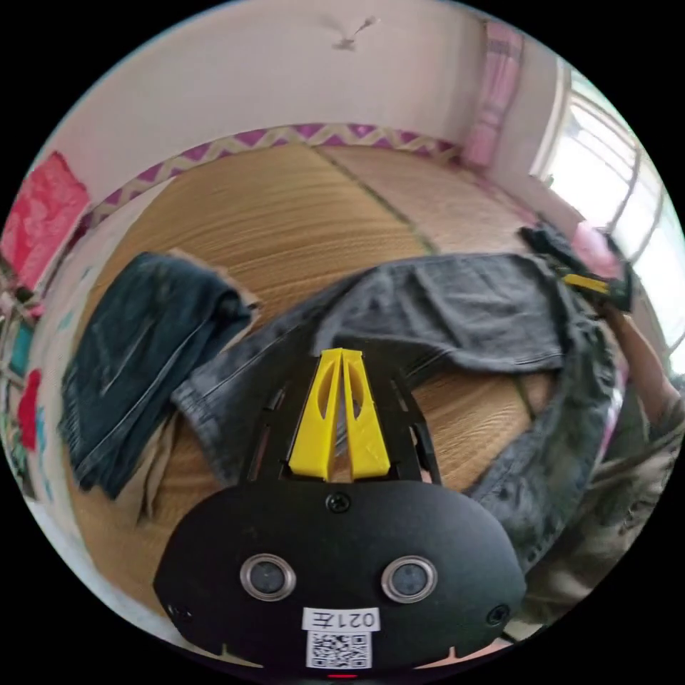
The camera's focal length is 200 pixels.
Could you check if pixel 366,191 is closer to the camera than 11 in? no
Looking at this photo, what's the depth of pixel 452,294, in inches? 15.2 in
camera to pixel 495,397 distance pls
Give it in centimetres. 29.3 cm
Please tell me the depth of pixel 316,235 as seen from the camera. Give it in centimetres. 45.3 cm
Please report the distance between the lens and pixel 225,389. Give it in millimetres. 260 mm
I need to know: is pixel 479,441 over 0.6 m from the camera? no
